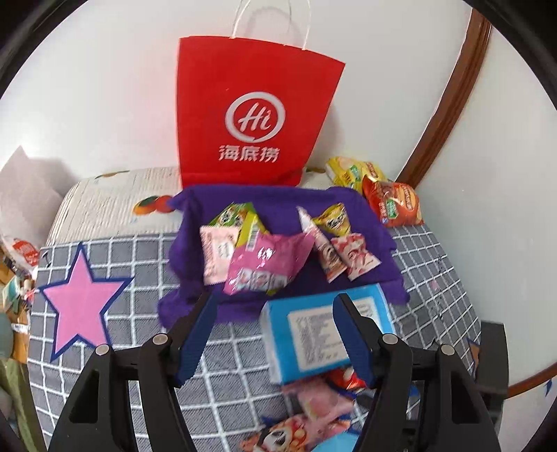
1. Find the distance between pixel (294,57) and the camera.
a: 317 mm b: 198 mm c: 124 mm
b
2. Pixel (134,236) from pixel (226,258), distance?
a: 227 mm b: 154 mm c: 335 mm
b
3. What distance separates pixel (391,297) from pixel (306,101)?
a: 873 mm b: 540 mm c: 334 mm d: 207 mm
c
